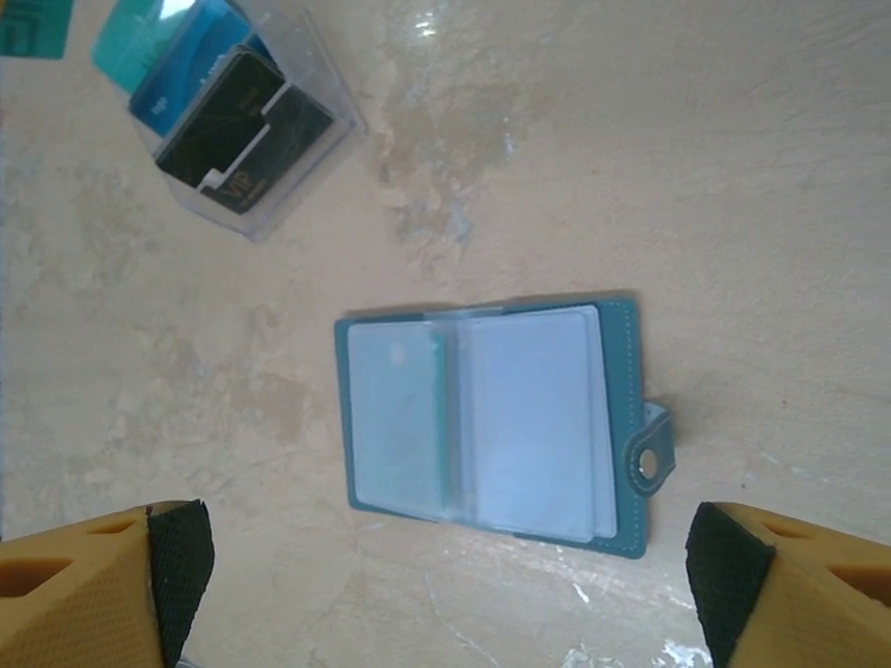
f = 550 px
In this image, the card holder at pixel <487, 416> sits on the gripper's right.
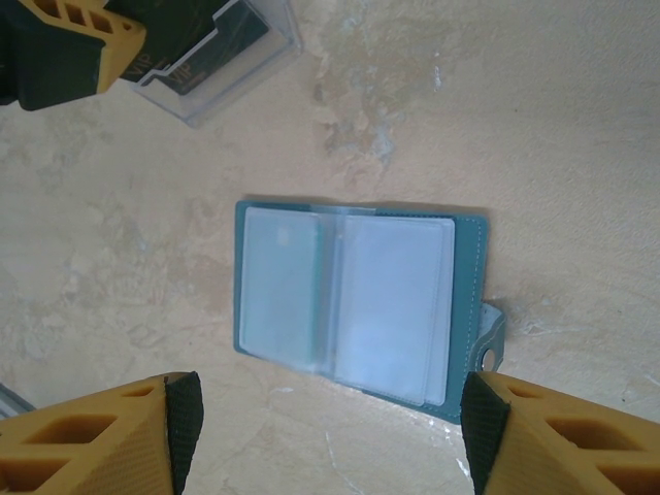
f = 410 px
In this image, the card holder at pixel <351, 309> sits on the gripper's right.
